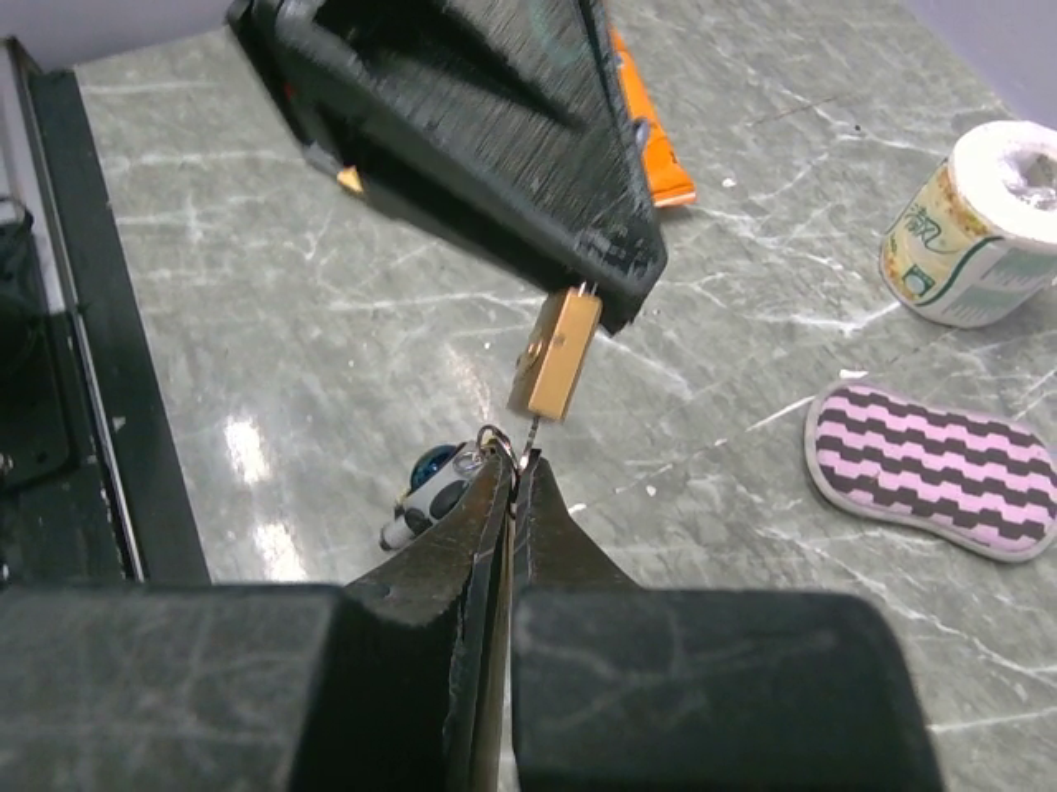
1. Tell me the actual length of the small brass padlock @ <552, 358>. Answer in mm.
27 mm
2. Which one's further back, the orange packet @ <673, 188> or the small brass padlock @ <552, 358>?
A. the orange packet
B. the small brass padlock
A
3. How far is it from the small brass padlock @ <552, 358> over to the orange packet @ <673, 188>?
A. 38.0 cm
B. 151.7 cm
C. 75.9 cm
A
